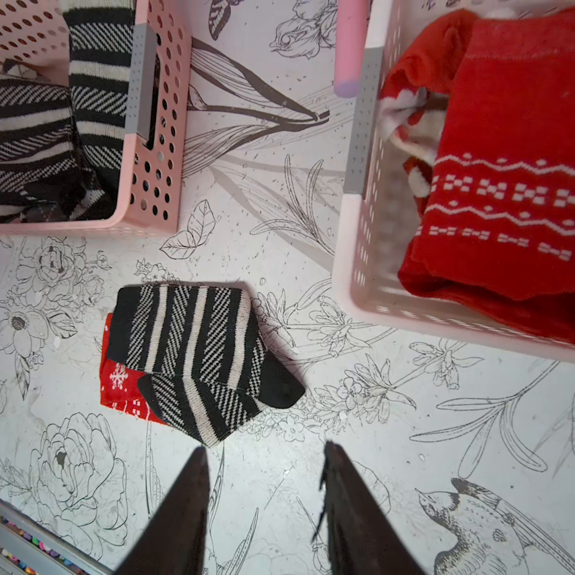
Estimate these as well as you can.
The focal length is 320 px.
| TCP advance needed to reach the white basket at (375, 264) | 16.5 cm |
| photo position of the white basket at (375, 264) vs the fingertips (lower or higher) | Higher |
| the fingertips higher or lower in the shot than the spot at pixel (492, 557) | Higher |
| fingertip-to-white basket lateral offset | Right: 8.2 cm |
